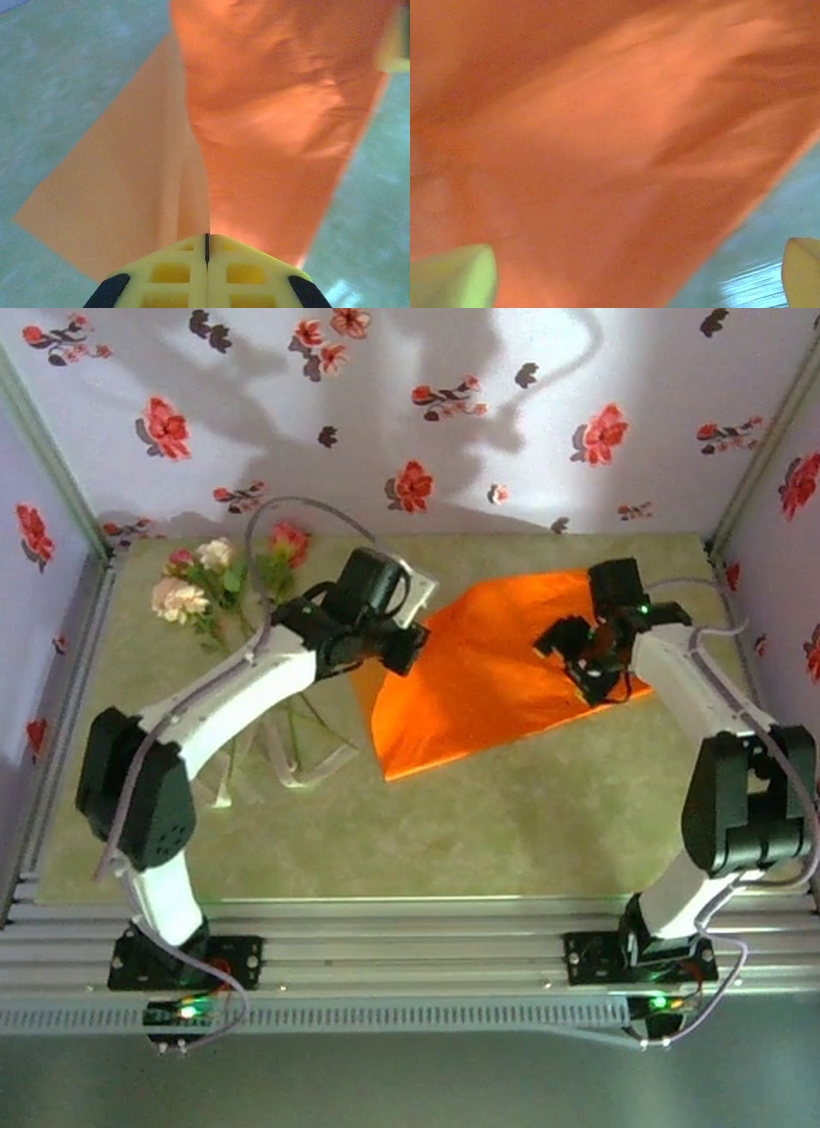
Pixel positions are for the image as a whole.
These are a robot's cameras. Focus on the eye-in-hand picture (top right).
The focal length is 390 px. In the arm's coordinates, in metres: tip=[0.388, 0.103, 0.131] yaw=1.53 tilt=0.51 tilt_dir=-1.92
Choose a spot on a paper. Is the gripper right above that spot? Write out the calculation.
Paper: pixel (590, 67)
Where the gripper would land: (747, 122)
Error right in the picture ≈ -0.085 m
Error up in the picture ≈ 0.024 m
Picture right, in the arm's axes = (cos(yaw), sin(yaw)) = (cos(1.53), sin(1.53)) = (0.041, 0.999)
Picture up, in the arm's axes = (-sin(yaw), cos(yaw)) = (-0.999, 0.041)
Move = error right * picture right + error up * picture up = -0.085 * (0.041, 0.999) + 0.024 * (-0.999, 0.041) = (-0.027, -0.084) m
Goal = tip + move = (0.388, 0.103) + (-0.027, -0.084) = (0.361, 0.019) m
Distance to move = sqrt((-0.027)^2 + (-0.084)^2) = 0.088 m
Lined up (within 0.02 m)? 0.088 >= 0.02, so no
